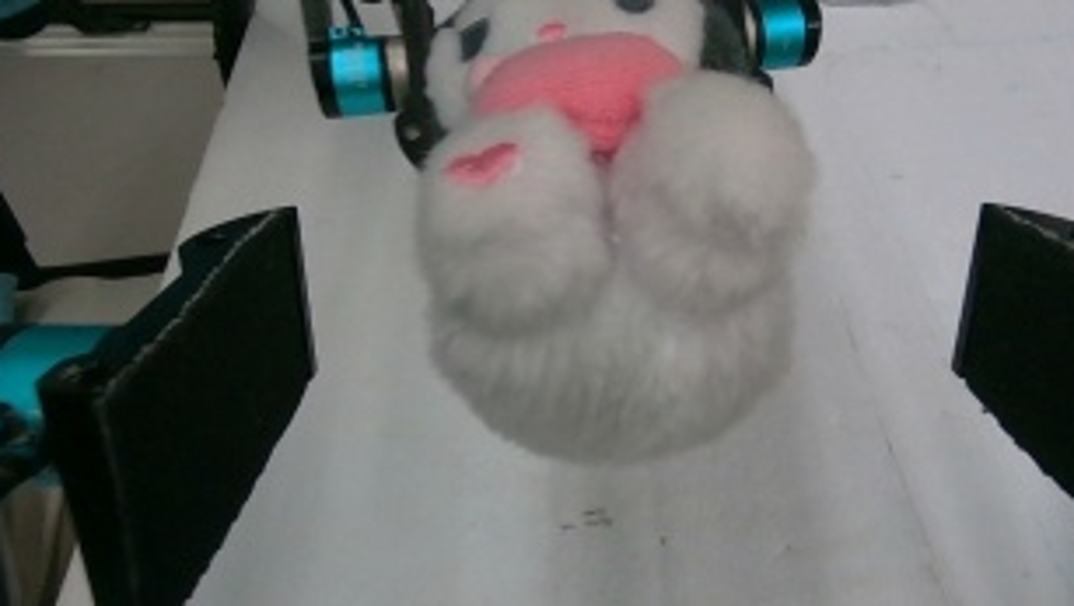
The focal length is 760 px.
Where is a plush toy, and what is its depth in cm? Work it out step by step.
Location: (620, 169)
Opposite edges: (421, 201), (802, 201)
Span in pixels = 802 - 421 = 381 px
Physical span ≈ 4.2 cm
Depth = focal length * physical span / span in pixels = 760 * 4.2 / 381 = 8.4 cm
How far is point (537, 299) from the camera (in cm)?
8.2
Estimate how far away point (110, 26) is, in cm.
147.8
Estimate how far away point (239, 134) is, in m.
0.356
